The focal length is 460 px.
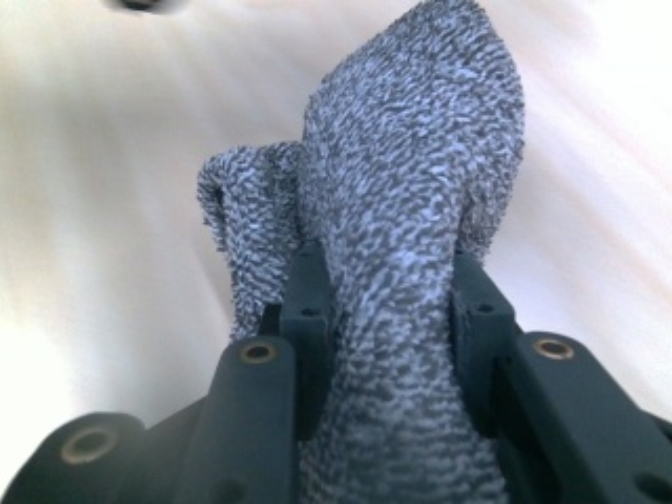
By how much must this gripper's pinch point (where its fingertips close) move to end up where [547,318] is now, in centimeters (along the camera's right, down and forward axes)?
(6.0, 1.5, 3.6)

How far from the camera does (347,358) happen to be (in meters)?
0.08

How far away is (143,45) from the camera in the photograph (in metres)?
0.23

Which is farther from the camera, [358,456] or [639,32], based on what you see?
[639,32]

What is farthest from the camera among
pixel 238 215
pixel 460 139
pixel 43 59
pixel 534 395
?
pixel 43 59

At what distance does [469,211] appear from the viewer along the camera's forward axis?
0.10m

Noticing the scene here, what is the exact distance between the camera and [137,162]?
0.656 ft

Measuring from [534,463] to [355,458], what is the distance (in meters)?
0.03

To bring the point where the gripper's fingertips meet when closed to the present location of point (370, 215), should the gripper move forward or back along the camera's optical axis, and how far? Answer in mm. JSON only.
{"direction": "back", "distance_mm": 27}

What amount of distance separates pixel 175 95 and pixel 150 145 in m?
0.03

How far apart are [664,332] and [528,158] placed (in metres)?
0.08

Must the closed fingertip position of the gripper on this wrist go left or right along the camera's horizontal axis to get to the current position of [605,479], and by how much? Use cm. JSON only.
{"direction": "right", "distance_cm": 1.8}

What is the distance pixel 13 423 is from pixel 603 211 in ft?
0.72

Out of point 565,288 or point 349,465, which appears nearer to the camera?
point 349,465

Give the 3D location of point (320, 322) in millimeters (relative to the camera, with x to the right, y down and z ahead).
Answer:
(-3, 11, 74)

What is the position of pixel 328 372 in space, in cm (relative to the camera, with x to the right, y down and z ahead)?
(-0.1, 2.0, 7.7)

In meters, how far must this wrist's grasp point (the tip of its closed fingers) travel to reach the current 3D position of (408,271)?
0.03

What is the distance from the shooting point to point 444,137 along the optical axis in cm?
8.8

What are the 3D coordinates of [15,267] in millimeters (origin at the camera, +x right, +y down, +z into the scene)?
(-129, 6, 184)

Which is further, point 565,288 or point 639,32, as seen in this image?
point 639,32

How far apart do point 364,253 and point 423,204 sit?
1.4 centimetres

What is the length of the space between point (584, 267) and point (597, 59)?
0.329ft

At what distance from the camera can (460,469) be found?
68mm

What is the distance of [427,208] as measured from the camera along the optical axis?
0.08 metres

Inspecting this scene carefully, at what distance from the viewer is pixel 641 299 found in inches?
5.79

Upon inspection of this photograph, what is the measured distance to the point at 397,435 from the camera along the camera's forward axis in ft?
0.23

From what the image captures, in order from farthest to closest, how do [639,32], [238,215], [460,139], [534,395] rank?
[639,32] → [238,215] → [460,139] → [534,395]
